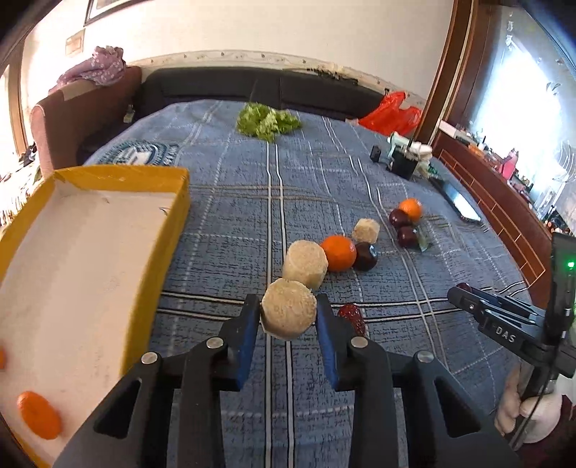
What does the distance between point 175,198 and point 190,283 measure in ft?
0.244

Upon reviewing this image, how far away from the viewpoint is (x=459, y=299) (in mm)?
173

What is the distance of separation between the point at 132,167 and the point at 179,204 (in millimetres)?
96

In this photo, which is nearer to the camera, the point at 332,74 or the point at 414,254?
the point at 414,254

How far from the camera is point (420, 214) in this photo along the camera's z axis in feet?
0.894

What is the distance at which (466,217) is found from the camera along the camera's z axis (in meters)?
0.332

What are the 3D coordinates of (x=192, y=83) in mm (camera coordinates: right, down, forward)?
(-623, -1044, 1079)

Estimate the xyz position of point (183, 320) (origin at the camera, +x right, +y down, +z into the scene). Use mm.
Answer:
(-77, 59, 145)

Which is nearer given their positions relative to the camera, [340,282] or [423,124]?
[340,282]

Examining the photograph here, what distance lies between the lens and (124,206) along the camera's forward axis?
8.02 inches

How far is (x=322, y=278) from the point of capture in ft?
0.569

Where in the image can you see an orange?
[39,415]

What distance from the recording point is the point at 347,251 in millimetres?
193

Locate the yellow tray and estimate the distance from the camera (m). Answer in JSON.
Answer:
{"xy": [158, 245], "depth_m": 0.142}

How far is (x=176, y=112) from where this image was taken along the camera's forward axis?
43.5 centimetres

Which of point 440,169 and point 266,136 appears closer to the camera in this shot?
point 266,136

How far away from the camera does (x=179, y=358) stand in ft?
0.220

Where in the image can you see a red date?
[353, 319]

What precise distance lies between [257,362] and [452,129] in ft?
4.725

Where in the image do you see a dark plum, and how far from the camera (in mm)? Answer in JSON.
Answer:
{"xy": [365, 256], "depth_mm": 206}

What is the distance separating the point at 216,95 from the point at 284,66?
1.746 feet
